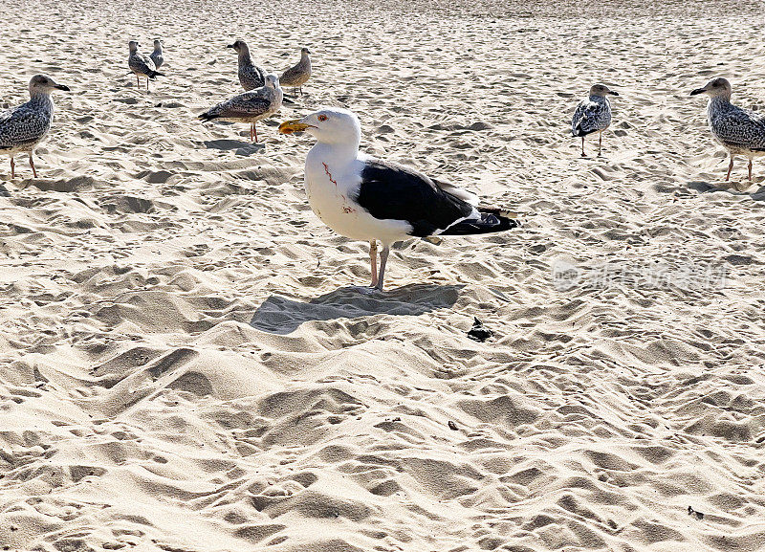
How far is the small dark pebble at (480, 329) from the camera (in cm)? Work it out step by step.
Opposite edges: (473, 317), (492, 335)
Physical size ~ 16.6 cm
Size in the image = sqrt((492 - 473)**2 + (335 - 317)**2) = 26 px
Focal length ~ 900 px
Depth = focal length * physical size / size in the image = 900 * 16.6 / 26 = 574.6 cm
